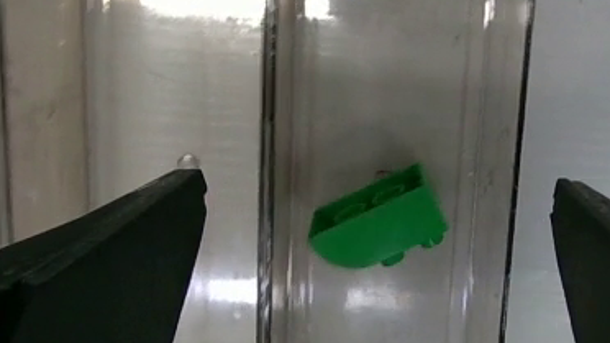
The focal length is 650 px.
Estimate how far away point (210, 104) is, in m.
0.250
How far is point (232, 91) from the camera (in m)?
0.250
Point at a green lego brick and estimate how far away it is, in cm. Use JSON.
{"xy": [364, 228], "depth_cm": 22.6}
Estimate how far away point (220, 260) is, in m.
0.261
